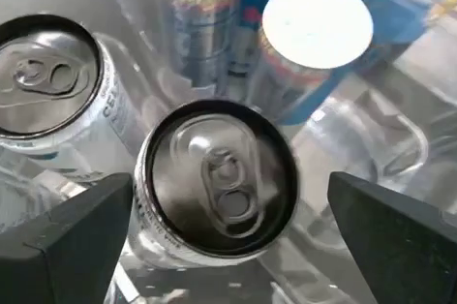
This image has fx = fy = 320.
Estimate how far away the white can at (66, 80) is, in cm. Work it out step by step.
Real span: about 5.3 cm
Edges: (28, 156), (90, 34)
Span in the image = sqrt((90 - 28)^2 + (156 - 34)^2) = 137 px
Depth = focal length * real span / span in the image = 320 * 5.3 / 137 = 12.4 cm
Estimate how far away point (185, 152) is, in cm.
11.3
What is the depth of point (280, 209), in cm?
11.0
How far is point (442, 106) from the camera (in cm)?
29.2
